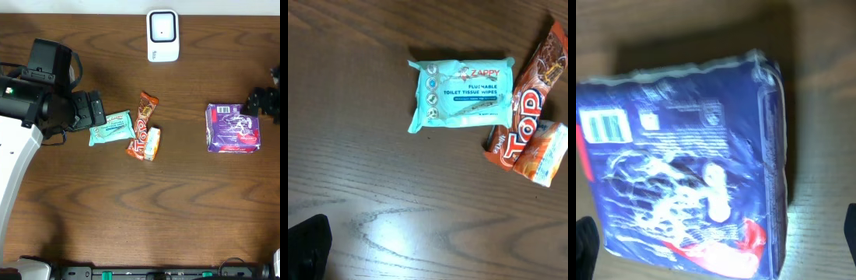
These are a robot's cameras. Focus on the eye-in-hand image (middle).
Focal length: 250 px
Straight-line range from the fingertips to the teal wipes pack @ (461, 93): 199 mm.
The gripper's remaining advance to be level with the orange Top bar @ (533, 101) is 217 mm.
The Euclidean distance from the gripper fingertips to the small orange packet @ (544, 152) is 222 mm.
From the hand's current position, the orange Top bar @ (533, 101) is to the right.
